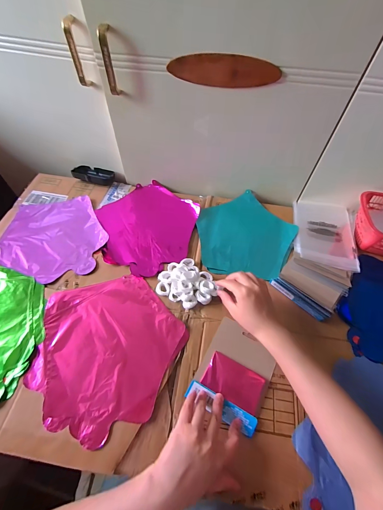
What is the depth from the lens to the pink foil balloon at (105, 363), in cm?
43.7
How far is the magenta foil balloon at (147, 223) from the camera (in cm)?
58.1
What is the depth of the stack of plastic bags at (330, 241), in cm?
58.2
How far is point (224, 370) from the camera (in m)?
0.416
